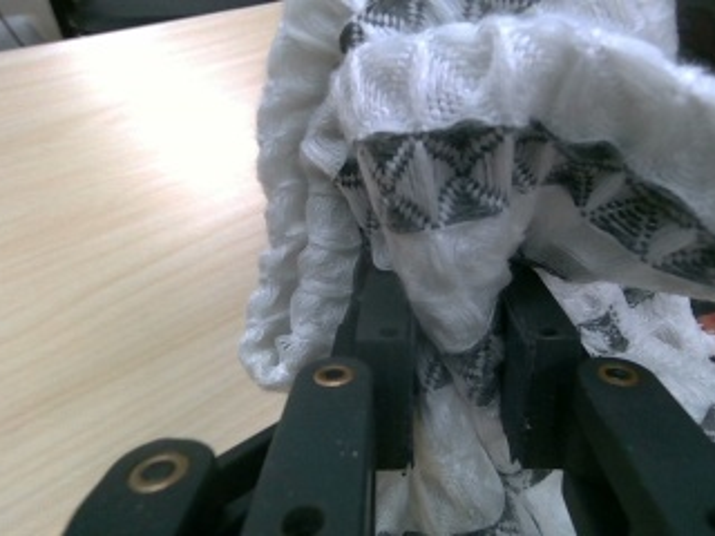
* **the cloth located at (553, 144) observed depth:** 6.9 cm
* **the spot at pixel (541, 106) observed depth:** 6.5 cm
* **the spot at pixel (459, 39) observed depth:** 6.8 cm
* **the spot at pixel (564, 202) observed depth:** 7.8 cm
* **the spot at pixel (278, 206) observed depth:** 10.4 cm
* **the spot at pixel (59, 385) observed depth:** 19.2 cm
